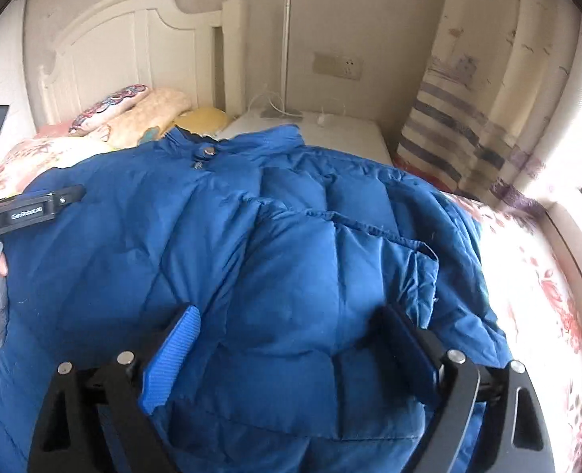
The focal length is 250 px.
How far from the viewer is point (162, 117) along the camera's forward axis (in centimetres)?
71.0

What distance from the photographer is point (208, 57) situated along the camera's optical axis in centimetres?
72.0

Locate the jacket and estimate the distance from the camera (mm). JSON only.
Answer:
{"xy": [172, 227], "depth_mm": 135}

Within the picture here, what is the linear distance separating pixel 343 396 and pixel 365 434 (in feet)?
0.065

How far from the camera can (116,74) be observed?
2.430 feet

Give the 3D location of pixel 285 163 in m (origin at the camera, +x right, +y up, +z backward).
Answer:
(-0.006, 0.070, -0.229)

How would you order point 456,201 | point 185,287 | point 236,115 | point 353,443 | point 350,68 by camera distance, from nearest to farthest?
point 353,443 < point 185,287 < point 456,201 < point 350,68 < point 236,115

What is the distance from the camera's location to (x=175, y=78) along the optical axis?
0.779 metres

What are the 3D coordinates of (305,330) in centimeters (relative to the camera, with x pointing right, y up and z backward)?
(0.6, -4.0, -10.1)

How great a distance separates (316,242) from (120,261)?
0.111 metres

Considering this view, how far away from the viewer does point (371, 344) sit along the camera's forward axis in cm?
10.2

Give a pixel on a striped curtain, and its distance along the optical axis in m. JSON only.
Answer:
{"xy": [452, 147], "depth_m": 0.516}

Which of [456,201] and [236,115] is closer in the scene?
[456,201]

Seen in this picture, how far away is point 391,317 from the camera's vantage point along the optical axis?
0.323 feet

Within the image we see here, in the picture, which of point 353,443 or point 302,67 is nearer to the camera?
point 353,443

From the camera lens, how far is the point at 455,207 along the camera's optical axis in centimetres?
18.3

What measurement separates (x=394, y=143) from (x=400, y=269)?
2.987ft

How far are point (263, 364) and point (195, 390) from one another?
1.26 inches

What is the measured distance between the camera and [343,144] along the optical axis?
65.9 cm
